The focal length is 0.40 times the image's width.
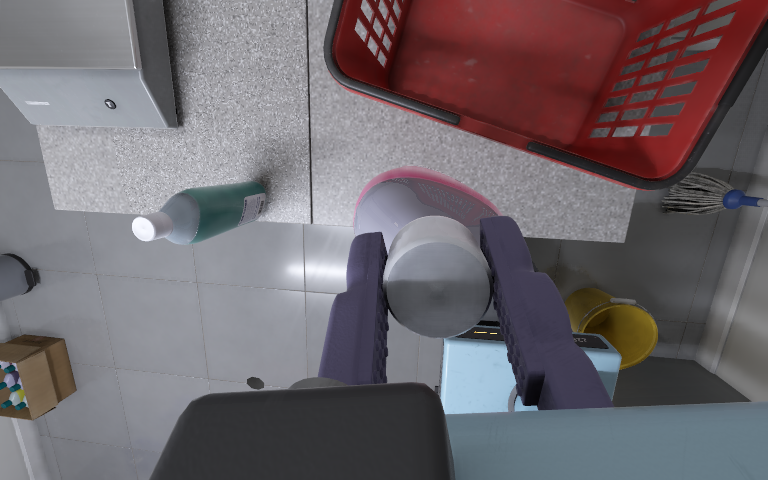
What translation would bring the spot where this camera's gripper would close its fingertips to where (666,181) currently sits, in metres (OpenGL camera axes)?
(0.307, 0.066, -0.235)

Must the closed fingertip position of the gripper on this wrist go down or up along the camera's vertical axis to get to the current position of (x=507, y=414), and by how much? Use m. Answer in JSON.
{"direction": "down", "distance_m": 0.026}

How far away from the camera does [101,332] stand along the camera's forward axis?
1.91 m

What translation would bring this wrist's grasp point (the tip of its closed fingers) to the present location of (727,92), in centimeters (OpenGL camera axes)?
(34.8, 15.3, -21.1)

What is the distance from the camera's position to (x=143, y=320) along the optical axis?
1849 mm

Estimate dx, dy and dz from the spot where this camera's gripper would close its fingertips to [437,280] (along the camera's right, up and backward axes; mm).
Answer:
(14, -9, 25)

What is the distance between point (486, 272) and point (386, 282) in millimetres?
29

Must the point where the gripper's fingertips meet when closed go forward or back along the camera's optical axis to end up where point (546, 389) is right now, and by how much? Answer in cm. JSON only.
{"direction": "back", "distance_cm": 5.1}

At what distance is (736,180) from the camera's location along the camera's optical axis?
1.32m

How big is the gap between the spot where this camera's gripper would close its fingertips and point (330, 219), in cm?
55.4

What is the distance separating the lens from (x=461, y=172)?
23.87 inches

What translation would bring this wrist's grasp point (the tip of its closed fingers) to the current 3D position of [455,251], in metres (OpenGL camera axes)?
(0.019, -0.001, 0.028)

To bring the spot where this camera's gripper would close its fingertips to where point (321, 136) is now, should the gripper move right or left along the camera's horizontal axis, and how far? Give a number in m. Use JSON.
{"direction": "left", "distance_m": 0.121}

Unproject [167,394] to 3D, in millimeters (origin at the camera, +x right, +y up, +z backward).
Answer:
(-1310, -935, -1963)

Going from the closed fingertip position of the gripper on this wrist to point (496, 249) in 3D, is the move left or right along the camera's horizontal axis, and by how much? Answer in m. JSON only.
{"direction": "right", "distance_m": 0.032}

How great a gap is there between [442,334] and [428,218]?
0.132ft

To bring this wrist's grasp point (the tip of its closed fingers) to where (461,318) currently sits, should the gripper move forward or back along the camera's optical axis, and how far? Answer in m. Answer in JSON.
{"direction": "back", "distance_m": 0.023}

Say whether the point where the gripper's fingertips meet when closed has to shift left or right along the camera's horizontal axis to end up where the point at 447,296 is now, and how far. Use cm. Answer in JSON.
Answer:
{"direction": "right", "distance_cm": 1.7}

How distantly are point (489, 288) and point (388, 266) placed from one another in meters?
0.03

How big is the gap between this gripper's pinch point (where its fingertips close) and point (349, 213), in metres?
0.54
